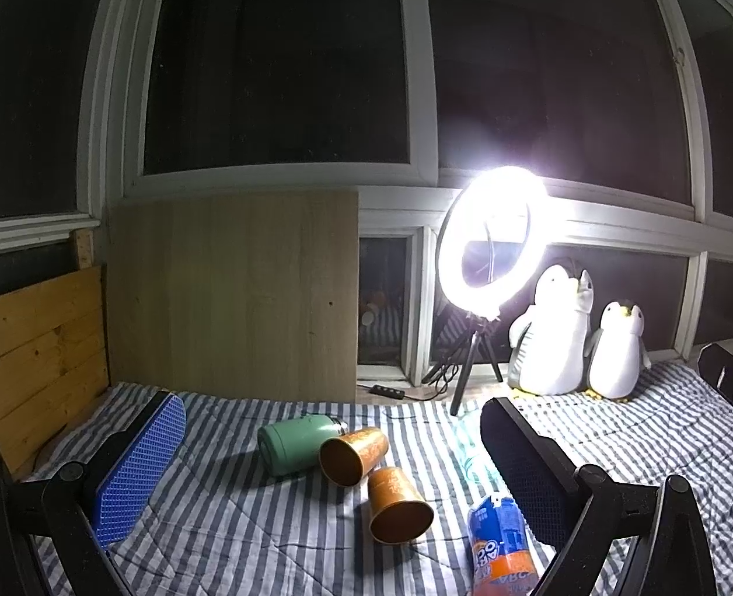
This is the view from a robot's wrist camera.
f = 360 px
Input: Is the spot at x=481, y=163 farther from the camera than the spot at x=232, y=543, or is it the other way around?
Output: Given the spot at x=481, y=163 and the spot at x=232, y=543, the farther one from the lens is the spot at x=481, y=163.
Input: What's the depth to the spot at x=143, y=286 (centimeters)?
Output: The spot at x=143, y=286 is at a depth of 65.9 centimeters.
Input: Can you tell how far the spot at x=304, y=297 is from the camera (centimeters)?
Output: The spot at x=304, y=297 is at a depth of 66.5 centimeters.
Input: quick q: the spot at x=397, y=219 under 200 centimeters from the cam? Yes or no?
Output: yes
